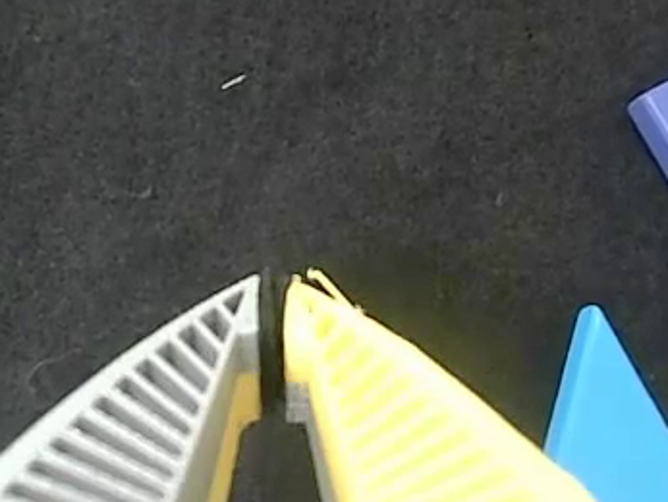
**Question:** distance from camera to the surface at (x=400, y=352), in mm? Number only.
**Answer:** 114

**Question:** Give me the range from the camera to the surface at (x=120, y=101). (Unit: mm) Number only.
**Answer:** 155

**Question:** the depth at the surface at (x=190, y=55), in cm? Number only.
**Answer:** 16

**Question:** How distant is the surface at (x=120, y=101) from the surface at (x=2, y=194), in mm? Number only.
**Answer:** 26

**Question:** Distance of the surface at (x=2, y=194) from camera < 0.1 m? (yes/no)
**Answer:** no

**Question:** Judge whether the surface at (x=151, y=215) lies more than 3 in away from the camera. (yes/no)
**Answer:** yes

